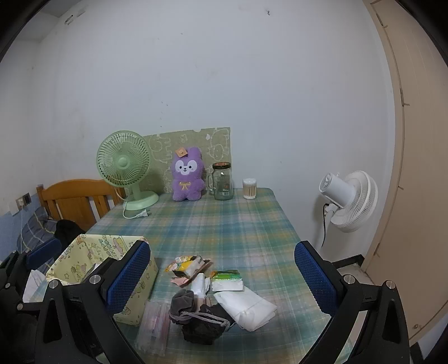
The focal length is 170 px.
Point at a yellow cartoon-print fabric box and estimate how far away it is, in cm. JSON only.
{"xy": [89, 249], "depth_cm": 31.4}
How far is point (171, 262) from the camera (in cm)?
37.2
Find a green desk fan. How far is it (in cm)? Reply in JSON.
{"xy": [123, 156], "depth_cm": 53.2}
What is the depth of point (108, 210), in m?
0.827
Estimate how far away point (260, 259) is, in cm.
36.6
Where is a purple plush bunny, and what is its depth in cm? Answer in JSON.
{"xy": [187, 170], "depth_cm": 68.0}
